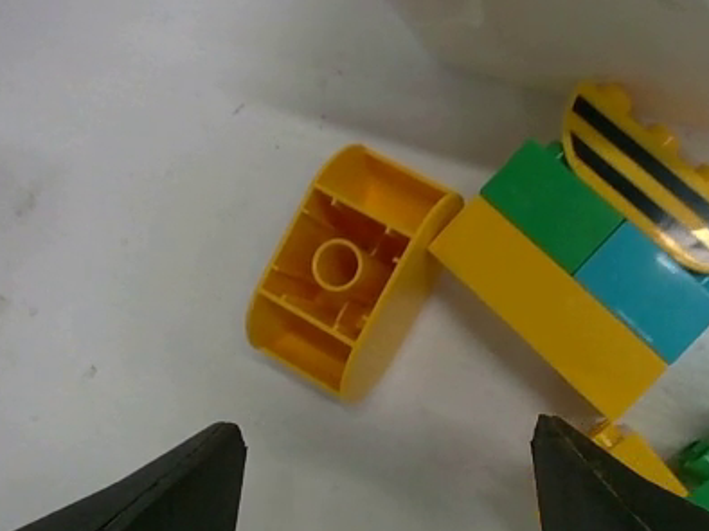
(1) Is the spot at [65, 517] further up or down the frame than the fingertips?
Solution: The spot at [65, 517] is further down in the frame.
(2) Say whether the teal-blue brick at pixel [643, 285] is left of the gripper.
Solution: no
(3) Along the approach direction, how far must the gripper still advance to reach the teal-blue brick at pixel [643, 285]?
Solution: The teal-blue brick at pixel [643, 285]: 1.5 inches.
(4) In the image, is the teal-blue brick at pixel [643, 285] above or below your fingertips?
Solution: In the image, the teal-blue brick at pixel [643, 285] is above the fingertips.
